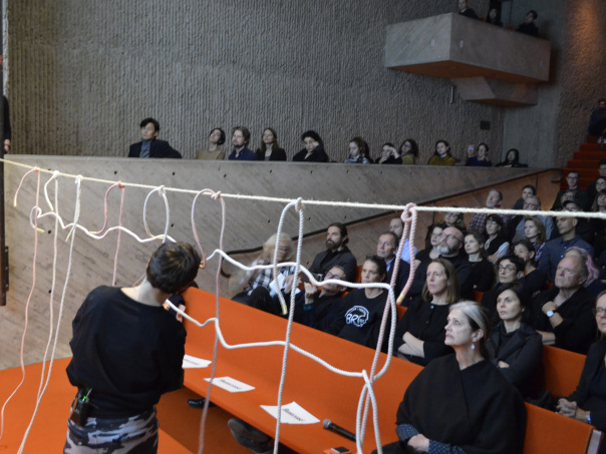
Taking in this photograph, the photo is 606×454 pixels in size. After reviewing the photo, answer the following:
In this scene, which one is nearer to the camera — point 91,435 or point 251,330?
point 91,435

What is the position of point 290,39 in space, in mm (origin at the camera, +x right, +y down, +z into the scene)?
(-177, -2631, 8791)

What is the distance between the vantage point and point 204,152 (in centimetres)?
682

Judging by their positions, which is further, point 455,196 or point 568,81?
point 568,81

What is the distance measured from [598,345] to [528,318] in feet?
1.69

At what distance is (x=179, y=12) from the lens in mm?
7570

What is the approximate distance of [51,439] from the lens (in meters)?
3.62

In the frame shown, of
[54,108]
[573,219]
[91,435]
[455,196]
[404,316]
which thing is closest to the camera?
[91,435]

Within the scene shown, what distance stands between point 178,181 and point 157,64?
2.57 metres

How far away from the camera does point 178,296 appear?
14.5 feet

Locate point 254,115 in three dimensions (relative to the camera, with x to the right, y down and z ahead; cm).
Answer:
(-66, -151, 850)

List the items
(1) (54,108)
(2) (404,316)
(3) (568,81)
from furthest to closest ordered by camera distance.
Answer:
1. (3) (568,81)
2. (1) (54,108)
3. (2) (404,316)

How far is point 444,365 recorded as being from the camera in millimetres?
2701

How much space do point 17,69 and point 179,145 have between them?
2.10 metres

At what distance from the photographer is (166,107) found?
7.60 meters

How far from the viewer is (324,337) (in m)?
3.44

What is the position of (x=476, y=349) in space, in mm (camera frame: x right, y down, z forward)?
(722, 511, 2667)

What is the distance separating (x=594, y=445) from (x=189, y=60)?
21.5 feet

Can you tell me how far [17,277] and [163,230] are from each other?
1.32 metres

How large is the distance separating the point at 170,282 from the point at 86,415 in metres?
0.55

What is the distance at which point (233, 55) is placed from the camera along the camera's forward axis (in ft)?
26.8

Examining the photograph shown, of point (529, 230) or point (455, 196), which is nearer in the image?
point (529, 230)

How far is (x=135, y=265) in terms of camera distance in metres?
5.36
